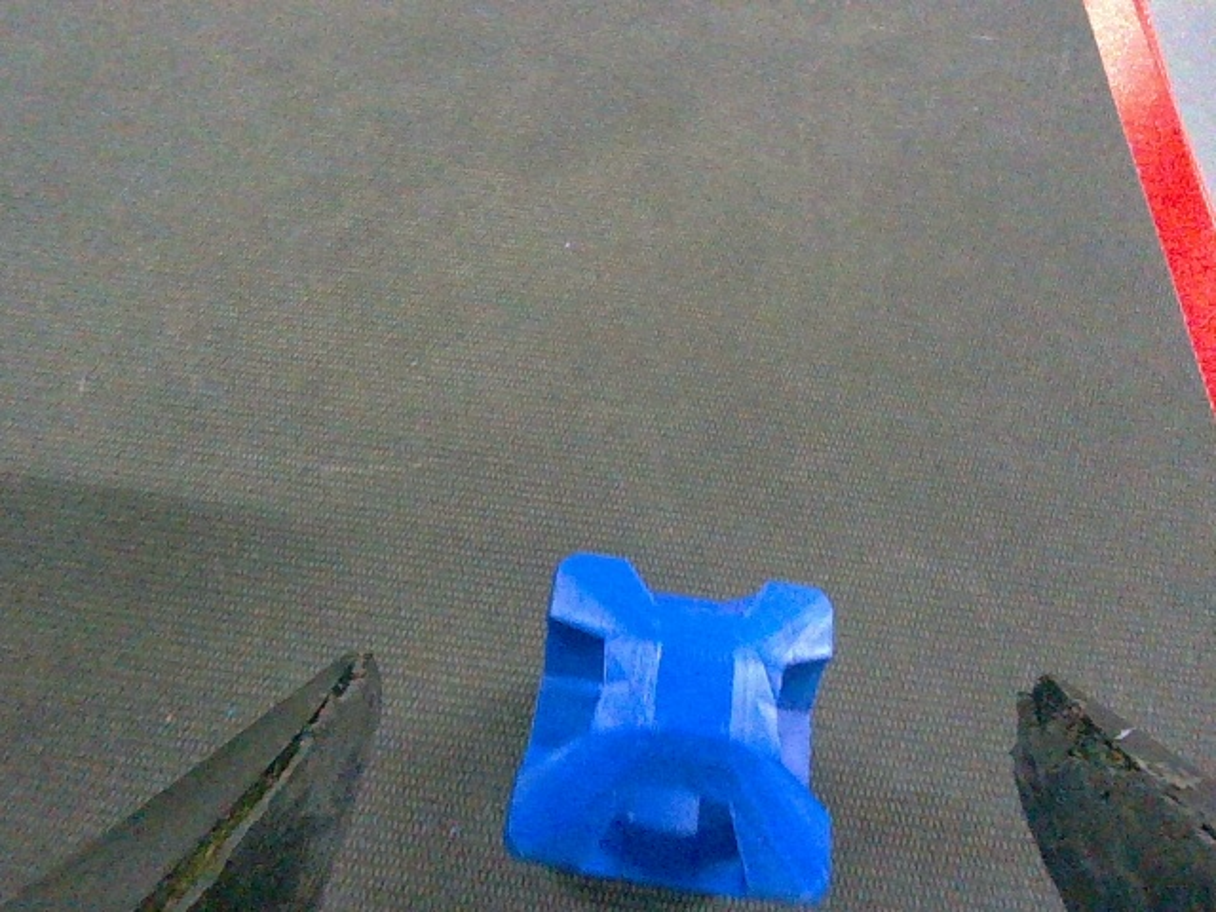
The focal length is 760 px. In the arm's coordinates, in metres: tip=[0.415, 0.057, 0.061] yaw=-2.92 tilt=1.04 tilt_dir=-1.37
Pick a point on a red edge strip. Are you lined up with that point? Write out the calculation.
Red edge strip: pixel (1171, 190)
Where the gripper would land if lowered straight down: (681, 670)
Offset right in the image ~ 0.192 m
Offset up in the image ~ 0.200 m
Image right, in the arm's axes = (cos(yaw), sin(yaw)) = (cos(-2.92), sin(-2.92)) = (-0.976, -0.220)
Image up, in the arm's axes = (-sin(yaw), cos(yaw)) = (0.220, -0.976)
Move = offset right * image right + offset up * image up = 0.192 * (-0.976, -0.220) + 0.200 * (0.220, -0.976) = (-0.143, -0.237) m
New position = tip + move = (0.415, 0.057) + (-0.143, -0.237) = (0.272, -0.180) m
Length of the move = sqrt((-0.143)**2 + (-0.237)**2) = 0.277 m
Lined up (within 0.02 m)? 0.277 >= 0.02, so no
